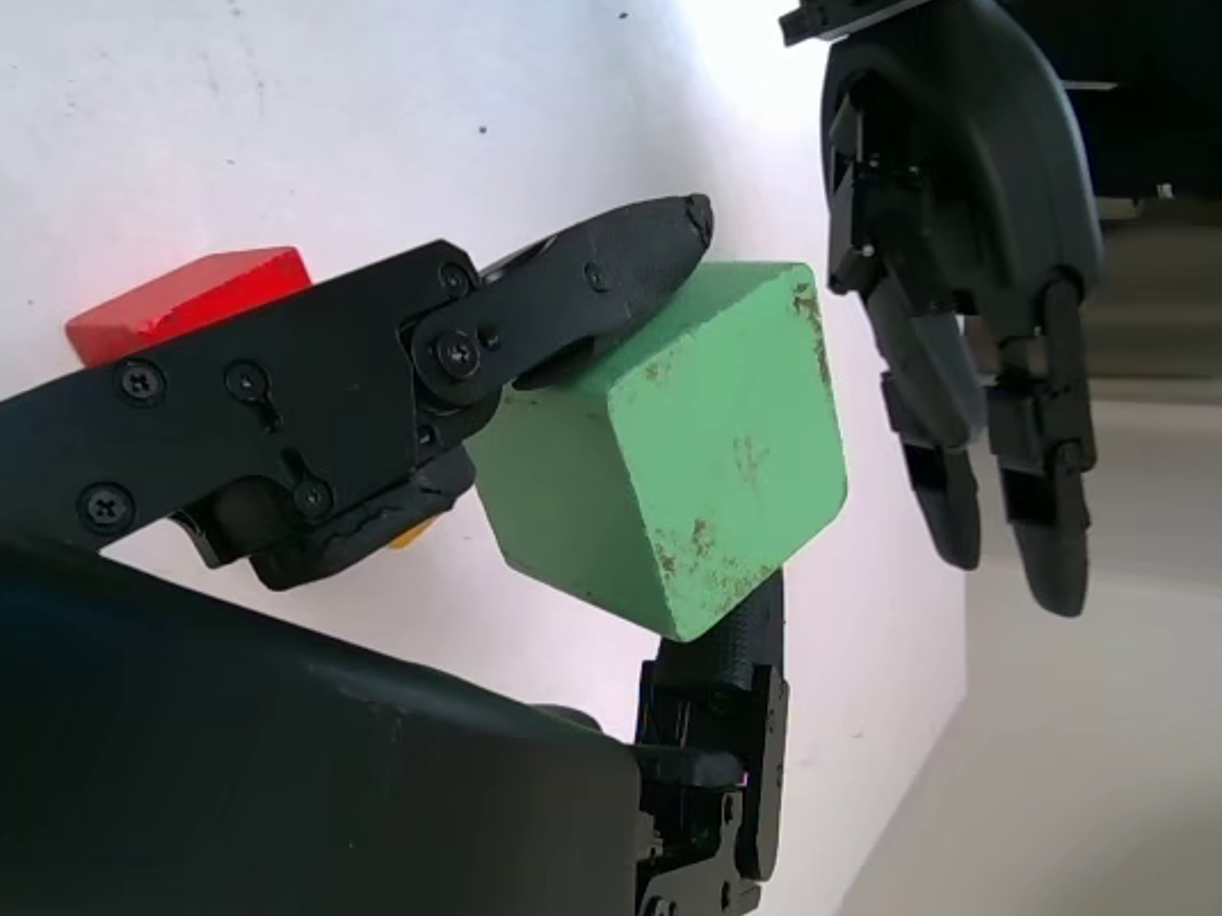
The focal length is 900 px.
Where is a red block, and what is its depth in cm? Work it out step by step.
Location: (188, 304)
Opposite edges: (70, 342), (299, 256)
Size in pixels = √((299 - 70)² + (342 - 256)²) = 245 px
Real size ≈ 6.3 cm
Depth = focal length · real size / size in pixels = 900 · 6.3 / 245 = 23.1 cm
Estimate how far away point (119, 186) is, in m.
0.235
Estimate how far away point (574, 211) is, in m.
0.370
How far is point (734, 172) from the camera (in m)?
0.457
